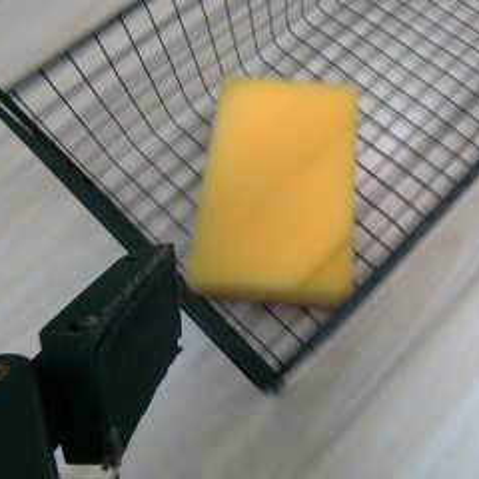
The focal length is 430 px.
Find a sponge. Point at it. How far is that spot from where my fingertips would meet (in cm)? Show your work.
Where the fingertips would meet: at (342, 268), depth ≈ 11.4 cm
Sponge: at (276, 188), depth ≈ 19.4 cm
Ahead = object depth − fingertip depth = 19.4 − 11.4 = 8.0 cm
Right of the fingertips ≈ -2.3 cm
Down from the fingertips ≈ -3.0 cm
Straight-line distance = √(ahead² + right² + down²) = √(8.0² + (-2.3)² + (-3.0)²) = 8.8 cm
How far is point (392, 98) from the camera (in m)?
0.246
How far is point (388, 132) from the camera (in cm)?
23.9
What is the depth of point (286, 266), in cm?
18.2
